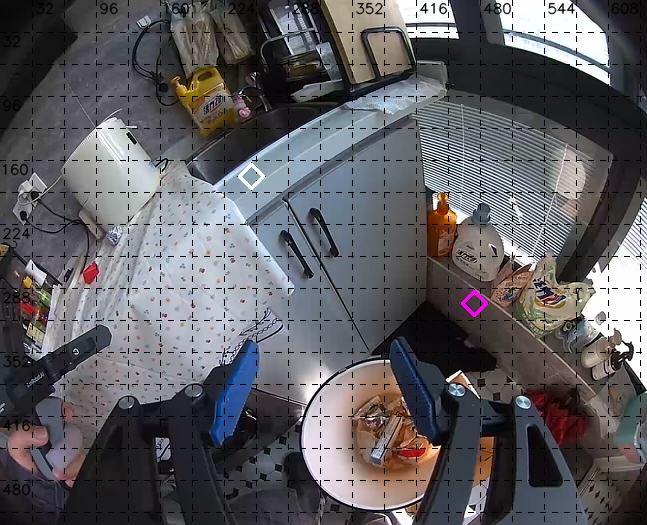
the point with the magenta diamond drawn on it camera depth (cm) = 70.8
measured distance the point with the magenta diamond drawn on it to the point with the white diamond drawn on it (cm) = 74.7
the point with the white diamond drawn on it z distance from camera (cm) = 32.4
